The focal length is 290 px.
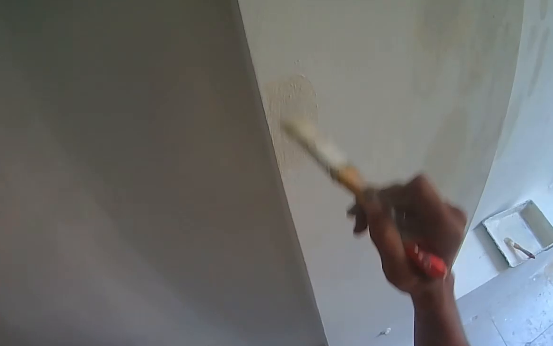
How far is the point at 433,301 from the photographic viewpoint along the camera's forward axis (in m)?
0.208

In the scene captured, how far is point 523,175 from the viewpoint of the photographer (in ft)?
3.567

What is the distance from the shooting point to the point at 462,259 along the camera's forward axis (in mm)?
1068

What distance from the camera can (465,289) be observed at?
98.5cm

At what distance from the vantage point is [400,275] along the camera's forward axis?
17.9cm

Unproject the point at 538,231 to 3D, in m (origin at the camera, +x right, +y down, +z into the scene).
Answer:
(1.295, 0.239, 0.983)

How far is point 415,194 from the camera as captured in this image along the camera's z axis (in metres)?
0.172

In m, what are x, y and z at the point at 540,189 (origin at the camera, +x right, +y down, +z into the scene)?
(1.521, 0.026, 1.167)

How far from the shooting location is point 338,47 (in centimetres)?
27.1

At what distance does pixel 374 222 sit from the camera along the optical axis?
0.609 feet

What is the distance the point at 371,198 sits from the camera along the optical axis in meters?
0.193
